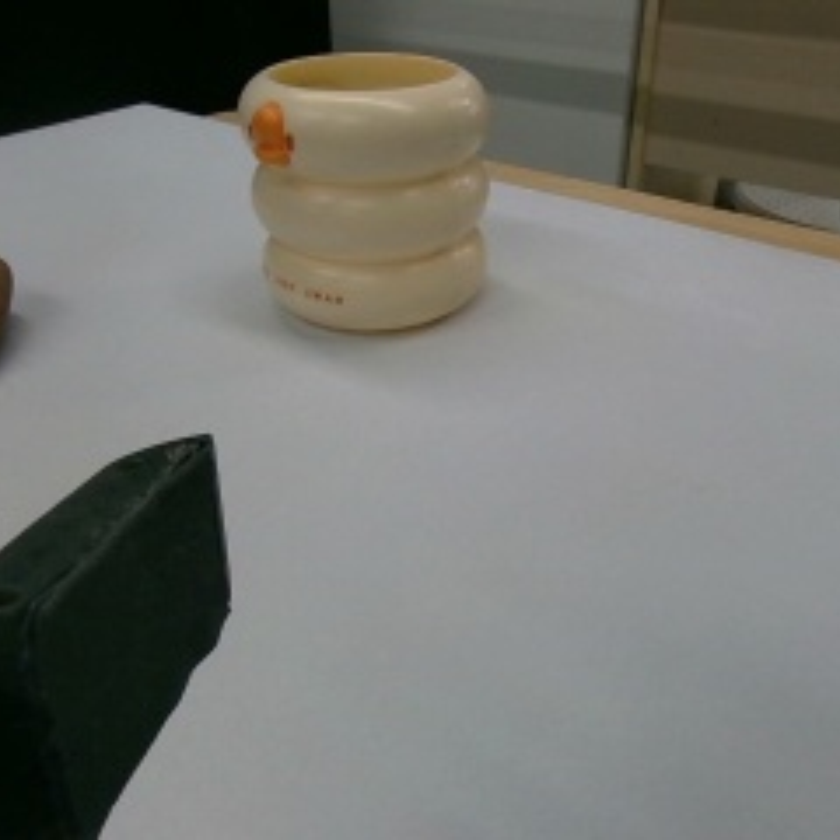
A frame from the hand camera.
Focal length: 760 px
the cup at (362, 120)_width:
9.7 cm.
